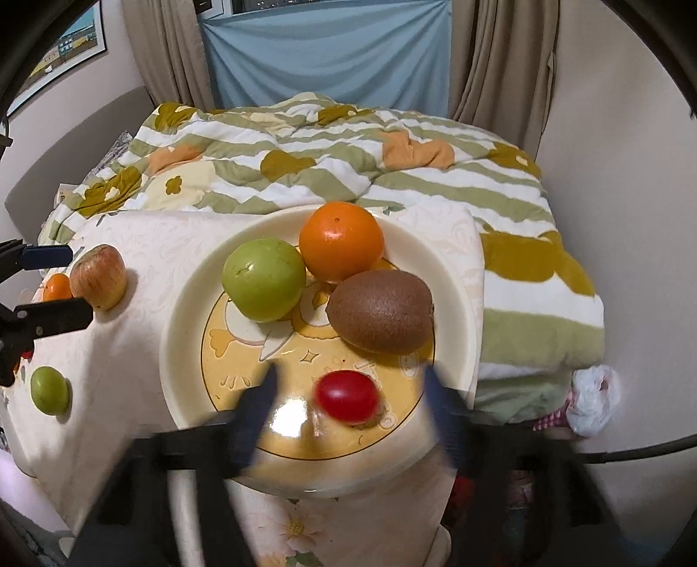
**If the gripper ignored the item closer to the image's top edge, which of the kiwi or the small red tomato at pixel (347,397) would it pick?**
the small red tomato

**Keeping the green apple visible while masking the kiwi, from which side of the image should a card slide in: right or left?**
right

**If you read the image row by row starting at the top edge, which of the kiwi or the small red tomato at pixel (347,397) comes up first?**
the kiwi

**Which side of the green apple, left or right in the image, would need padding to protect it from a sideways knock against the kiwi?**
right

